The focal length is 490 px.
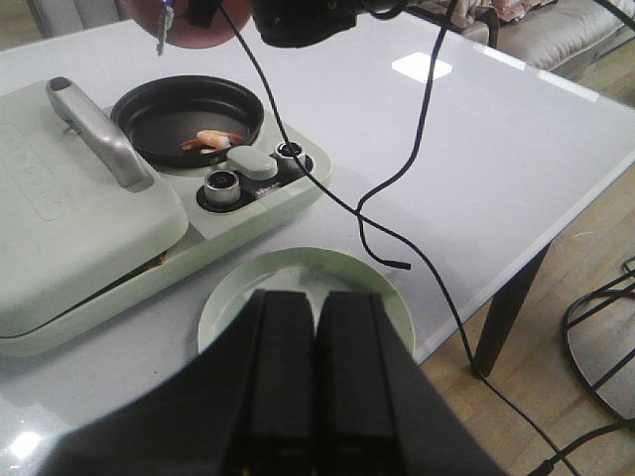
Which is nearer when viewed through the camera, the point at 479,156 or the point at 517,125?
the point at 479,156

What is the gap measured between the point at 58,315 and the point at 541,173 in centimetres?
56.9

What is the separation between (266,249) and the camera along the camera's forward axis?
510 millimetres

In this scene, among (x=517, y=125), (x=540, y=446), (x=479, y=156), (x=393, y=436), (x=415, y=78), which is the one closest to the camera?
(x=393, y=436)

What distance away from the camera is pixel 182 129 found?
56.6cm

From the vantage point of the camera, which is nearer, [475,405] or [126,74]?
[126,74]

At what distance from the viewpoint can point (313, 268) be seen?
489mm

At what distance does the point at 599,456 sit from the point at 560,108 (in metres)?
0.893

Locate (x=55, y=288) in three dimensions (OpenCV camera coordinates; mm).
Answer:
(-188, 52, 351)

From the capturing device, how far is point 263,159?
459 millimetres

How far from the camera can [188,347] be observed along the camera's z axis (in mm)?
422

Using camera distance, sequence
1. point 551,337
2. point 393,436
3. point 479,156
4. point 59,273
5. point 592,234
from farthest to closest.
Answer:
point 592,234 > point 551,337 > point 479,156 > point 59,273 > point 393,436

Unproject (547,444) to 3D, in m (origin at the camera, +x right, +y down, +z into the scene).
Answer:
(0.549, 0.549, 1.176)

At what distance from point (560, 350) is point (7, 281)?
55.25 inches

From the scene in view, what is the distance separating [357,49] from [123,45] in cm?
40.3

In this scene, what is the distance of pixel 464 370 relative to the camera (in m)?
1.305

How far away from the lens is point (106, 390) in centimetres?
39.2

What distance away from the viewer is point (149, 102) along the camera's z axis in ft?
1.918

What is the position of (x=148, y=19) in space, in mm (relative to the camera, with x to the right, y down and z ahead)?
(-154, -178, 444)

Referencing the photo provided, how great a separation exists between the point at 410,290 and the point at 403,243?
0.063 metres

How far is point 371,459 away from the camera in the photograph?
0.068 m

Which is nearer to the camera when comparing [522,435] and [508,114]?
[508,114]

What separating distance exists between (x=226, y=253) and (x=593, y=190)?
1.524ft
